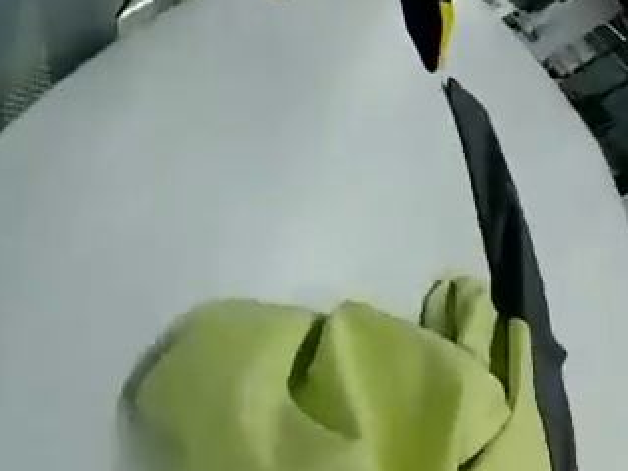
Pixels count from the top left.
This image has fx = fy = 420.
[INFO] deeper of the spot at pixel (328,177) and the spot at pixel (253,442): spot at pixel (328,177)
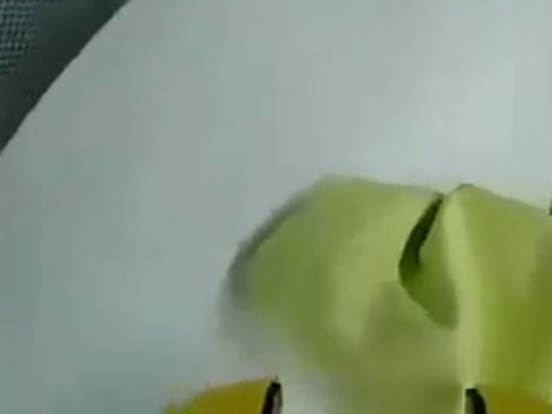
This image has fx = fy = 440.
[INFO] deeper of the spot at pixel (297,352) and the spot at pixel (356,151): spot at pixel (356,151)
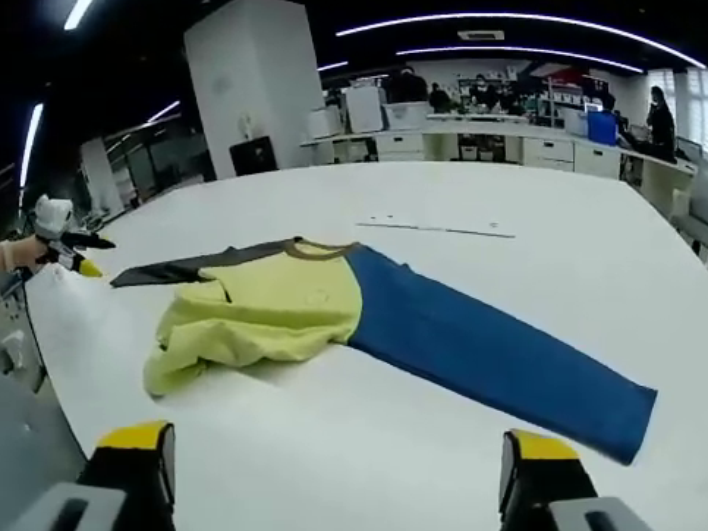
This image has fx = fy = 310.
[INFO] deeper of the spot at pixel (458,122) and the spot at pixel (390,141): spot at pixel (458,122)
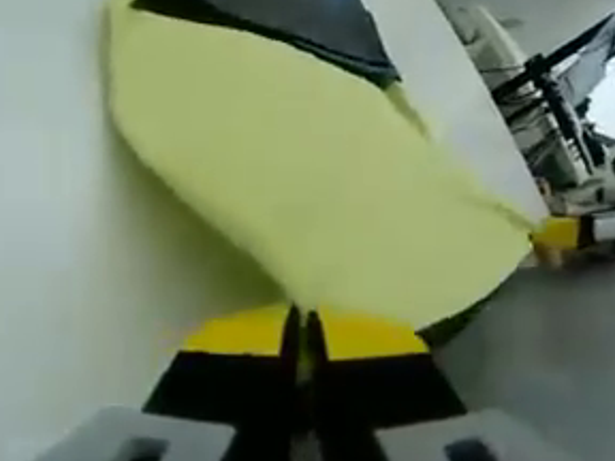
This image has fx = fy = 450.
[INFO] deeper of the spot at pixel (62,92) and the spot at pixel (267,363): spot at pixel (62,92)
